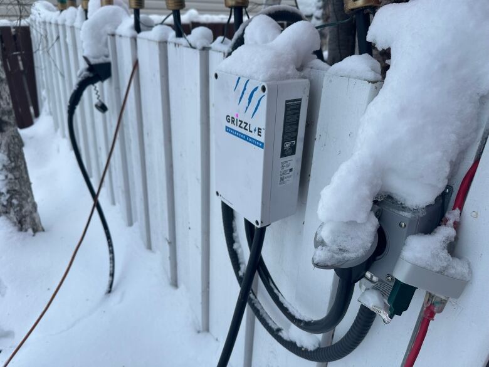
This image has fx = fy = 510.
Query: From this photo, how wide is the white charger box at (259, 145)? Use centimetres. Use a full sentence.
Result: The real-world width of the white charger box at (259, 145) is close to 15.1 centimetres.
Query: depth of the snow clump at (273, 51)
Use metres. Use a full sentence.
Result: The distance from the camera to the snow clump at (273, 51) is 0.835 metres.
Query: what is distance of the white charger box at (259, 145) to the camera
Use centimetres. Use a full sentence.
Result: The white charger box at (259, 145) has a depth from the camera of 83.8 centimetres.
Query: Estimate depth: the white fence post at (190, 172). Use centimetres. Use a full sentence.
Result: The white fence post at (190, 172) has a depth from the camera of 124.8 centimetres.
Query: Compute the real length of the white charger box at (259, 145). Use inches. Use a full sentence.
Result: End to end, the white charger box at (259, 145) spans about 9.8 inches.
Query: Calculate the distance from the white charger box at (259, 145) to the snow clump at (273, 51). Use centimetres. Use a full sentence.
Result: distance from the white charger box at (259, 145) to the snow clump at (273, 51) is roughly 15.6 centimetres
